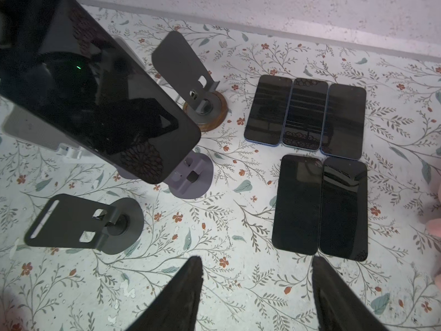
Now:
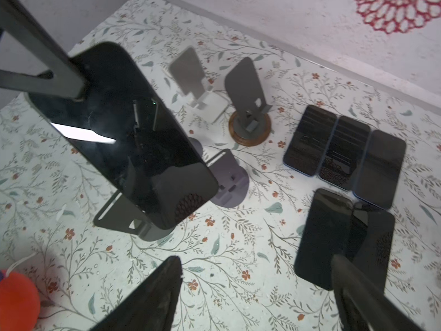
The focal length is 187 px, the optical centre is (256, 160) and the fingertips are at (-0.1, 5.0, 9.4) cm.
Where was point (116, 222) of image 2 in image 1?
[60, 237]
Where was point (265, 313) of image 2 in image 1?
[250, 295]
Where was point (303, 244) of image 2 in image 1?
[278, 215]
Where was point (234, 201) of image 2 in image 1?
[199, 189]
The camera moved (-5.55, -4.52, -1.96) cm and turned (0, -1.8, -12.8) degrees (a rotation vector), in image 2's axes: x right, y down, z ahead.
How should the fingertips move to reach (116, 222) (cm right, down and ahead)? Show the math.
Same point in image 1: (60, 237)
Lens distortion: small
Corrected for the turn = (60, 237) rotated by (0, 1.8, 12.8) degrees = (60, 191)
Parallax in x = 60 - 116 = -56 px
Pixels from centre = 60 - 256 = -196 px
Depth = (focal length · move right - pixels from centre · move ahead) / parallax = (187 · (-5.55) - (-196) · (-1.96)) / (-56) = (-1037.85 - 384.16) / (-56) = -1422.01 / (-56) = 25.4 cm
Right of the camera ≈ -19.2 cm
Down from the camera ≈ 7.9 cm
From the fingertips = (right, down, depth) - fingertips = (-19.2, 7.9, 25.4) - (-0.1, 5.0, 9.4) = (-19.1, 2.9, 16.0) cm
Between the fingers? no
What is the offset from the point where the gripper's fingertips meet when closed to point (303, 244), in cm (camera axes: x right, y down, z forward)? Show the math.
Same point in image 1: (278, 215)
Lens distortion: small
Corrected for the turn = (278, 215) rotated by (0, 1.8, 12.8) degrees = (271, 219)
Parallax in x = 271 - 303 = -32 px
Pixels from centre = 271 - 256 = 15 px
Depth = (focal length · move right - pixels from centre · move ahead) / parallax = (187 · (-5.55) - 15 · (-1.96)) / (-32) = (-1037.85 - (-29.4)) / (-32) = -1008.45 / (-32) = 31.5 cm
Right of the camera ≈ 8.0 cm
Down from the camera ≈ 13.3 cm
From the fingertips = (right, down, depth) - fingertips = (8.0, 13.3, 31.5) - (-0.1, 5.0, 9.4) = (8.1, 8.3, 22.1) cm
Between the fingers? no
